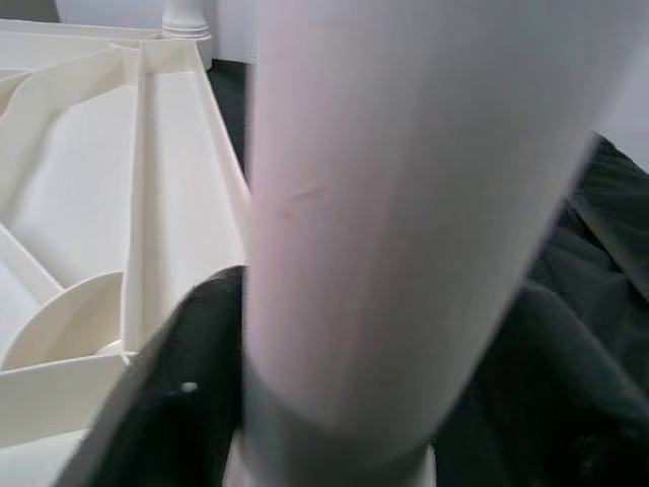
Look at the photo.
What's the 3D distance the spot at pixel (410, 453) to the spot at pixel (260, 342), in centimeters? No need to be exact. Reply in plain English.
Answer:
The distance from the spot at pixel (410, 453) to the spot at pixel (260, 342) is 3 cm.
